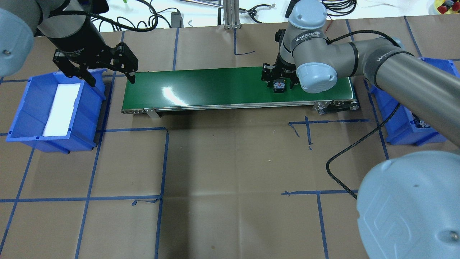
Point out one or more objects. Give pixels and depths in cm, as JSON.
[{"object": "black power adapter", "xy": [176, 19], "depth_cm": 121.2}, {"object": "aluminium frame post", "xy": [231, 8], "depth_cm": 97.5}]
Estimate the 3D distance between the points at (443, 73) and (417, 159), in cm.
24.7
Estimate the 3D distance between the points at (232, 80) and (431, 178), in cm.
72.9
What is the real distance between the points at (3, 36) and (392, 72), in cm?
55.2
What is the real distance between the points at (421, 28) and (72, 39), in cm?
123.6
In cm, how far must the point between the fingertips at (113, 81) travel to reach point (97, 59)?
9.5
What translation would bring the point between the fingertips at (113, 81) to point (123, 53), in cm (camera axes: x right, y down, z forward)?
6.3, -3.4, -9.6
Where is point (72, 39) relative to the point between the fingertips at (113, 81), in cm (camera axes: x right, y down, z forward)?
0.5, -4.1, -15.6
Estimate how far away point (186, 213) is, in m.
0.773
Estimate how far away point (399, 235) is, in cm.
21.8
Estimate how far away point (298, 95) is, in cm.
83.9
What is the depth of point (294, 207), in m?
0.766
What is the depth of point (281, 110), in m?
0.901
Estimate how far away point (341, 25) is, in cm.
104.6
